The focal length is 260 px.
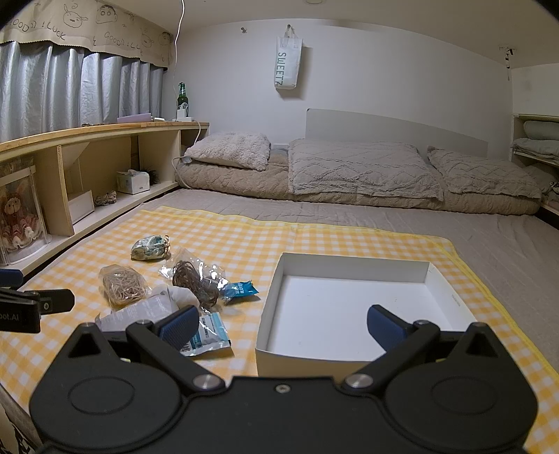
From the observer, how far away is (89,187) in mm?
796

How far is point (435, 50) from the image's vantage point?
1023mm

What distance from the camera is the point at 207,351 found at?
303 millimetres

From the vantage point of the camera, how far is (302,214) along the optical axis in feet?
2.99

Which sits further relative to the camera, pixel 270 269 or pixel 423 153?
pixel 423 153

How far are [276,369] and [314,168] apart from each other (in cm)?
94.5

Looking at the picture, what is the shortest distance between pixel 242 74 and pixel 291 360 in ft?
4.84

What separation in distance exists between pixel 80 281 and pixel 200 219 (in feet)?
1.42

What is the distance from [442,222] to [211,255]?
0.85 m

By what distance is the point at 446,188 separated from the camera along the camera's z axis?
1027 mm

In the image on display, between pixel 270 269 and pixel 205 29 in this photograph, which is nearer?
pixel 270 269

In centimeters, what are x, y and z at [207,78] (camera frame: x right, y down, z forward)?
(-46.6, -96.5, 125.4)

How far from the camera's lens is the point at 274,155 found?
1.21m

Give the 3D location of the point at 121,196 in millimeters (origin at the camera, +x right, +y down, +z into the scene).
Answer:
(-679, -189, 898)

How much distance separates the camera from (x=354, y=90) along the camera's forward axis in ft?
3.99

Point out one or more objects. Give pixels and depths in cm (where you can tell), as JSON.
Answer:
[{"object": "rubber band bag", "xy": [122, 285]}, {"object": "white box", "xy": [349, 307], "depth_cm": 42.8}]

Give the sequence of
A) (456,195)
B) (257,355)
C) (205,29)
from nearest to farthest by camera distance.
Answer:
(257,355) < (456,195) < (205,29)

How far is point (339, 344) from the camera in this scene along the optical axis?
34.9 cm
